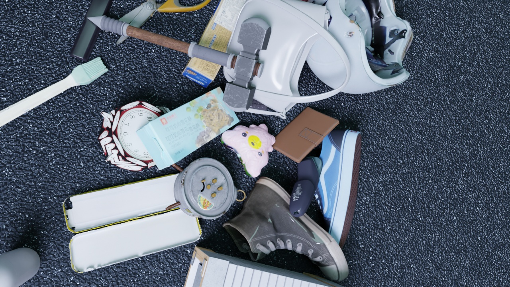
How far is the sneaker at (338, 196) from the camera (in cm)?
72.2
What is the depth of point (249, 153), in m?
0.662
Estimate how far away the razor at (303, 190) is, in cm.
64.7
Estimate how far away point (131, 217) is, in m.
0.596
